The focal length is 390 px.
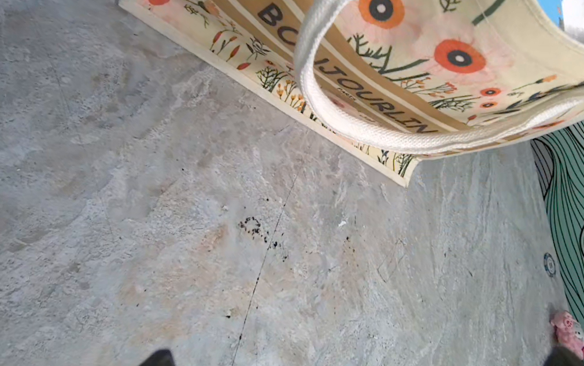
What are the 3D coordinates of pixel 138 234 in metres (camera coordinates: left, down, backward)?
(0.112, 0.034, -0.328)

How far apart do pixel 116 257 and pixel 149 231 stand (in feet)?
0.088

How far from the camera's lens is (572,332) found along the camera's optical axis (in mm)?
608

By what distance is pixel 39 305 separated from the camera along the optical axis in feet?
0.959

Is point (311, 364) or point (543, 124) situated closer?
point (543, 124)

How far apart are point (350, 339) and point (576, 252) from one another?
612 mm

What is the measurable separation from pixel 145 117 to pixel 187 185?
0.062 meters

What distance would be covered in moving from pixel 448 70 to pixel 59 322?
0.297 meters

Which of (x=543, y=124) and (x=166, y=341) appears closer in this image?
(x=543, y=124)

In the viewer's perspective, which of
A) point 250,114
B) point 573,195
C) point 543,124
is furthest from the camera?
point 573,195

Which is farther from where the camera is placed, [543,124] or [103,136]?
[103,136]

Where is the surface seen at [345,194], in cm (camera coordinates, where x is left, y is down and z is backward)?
(-6.3, 1.0, -44.0)

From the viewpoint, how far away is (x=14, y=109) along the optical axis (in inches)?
11.95

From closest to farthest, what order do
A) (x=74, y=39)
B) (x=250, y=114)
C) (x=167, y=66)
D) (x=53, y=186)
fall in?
(x=53, y=186), (x=74, y=39), (x=167, y=66), (x=250, y=114)

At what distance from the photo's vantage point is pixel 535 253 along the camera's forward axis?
65.0 centimetres

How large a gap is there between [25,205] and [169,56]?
0.500 feet

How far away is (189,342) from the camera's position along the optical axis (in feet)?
1.089

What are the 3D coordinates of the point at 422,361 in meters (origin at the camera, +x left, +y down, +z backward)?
(-0.155, 0.191, -0.452)

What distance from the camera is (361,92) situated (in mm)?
285

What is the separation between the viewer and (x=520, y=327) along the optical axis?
57.4cm

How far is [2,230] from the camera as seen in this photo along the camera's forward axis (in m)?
0.290

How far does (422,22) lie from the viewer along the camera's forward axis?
21.2cm

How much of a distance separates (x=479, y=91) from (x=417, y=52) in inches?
2.08
